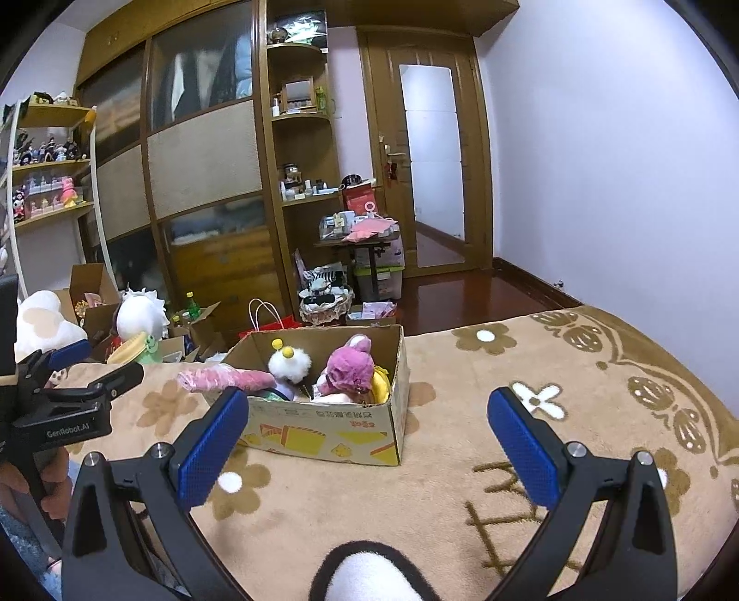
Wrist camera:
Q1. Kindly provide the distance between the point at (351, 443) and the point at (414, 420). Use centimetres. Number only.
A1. 10.8

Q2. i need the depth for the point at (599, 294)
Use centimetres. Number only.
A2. 114.4

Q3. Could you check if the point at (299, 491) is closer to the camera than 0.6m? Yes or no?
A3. Yes

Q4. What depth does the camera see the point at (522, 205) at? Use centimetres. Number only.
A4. 170.0

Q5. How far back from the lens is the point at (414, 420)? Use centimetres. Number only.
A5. 35.7

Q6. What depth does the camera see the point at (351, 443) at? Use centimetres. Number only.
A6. 28.5

